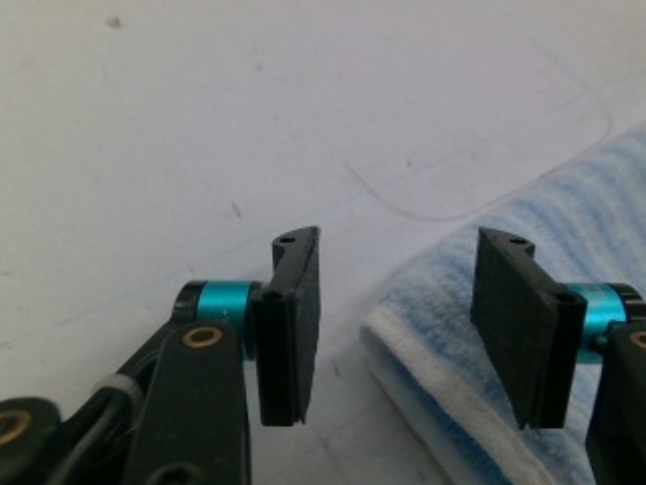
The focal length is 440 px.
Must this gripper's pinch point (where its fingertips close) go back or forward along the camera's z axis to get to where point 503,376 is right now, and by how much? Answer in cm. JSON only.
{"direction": "back", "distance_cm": 2.8}

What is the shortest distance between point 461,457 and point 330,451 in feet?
0.11

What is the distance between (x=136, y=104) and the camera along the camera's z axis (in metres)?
0.15

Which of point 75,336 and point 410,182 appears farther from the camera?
point 410,182

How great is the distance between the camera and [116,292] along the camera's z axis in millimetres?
117

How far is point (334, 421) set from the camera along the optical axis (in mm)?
107

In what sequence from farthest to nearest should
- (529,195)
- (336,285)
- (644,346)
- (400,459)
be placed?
(529,195), (336,285), (400,459), (644,346)

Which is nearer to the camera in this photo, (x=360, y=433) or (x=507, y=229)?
(x=360, y=433)

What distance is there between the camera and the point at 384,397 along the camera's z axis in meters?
0.11

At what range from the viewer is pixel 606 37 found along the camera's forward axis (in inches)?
9.75

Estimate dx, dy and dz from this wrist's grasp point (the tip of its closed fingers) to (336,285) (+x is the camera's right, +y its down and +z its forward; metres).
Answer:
(-0.014, 0.005, 0.015)

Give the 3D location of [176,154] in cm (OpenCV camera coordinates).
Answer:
(-4.7, -2.8, 14.6)

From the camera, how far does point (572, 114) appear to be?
0.644ft

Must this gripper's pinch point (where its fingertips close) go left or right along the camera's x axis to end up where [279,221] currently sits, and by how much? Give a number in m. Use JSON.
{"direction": "left", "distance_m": 0.031}

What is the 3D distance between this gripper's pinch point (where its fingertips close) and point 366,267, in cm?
2.0

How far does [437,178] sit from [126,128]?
10.8 cm

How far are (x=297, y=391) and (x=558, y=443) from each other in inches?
2.26

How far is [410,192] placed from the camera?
152mm

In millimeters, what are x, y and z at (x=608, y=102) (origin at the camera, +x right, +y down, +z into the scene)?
(144, -71, 209)

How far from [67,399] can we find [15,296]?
0.100 feet

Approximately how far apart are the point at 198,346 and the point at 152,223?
7.2cm

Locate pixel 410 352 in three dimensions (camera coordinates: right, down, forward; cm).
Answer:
(2.3, 2.9, 11.3)

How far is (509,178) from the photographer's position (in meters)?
0.17

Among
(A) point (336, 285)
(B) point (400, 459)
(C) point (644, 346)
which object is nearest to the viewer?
(C) point (644, 346)

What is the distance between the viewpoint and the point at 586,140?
0.19 metres

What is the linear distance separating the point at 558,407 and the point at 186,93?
0.495ft

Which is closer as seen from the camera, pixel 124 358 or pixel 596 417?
pixel 596 417
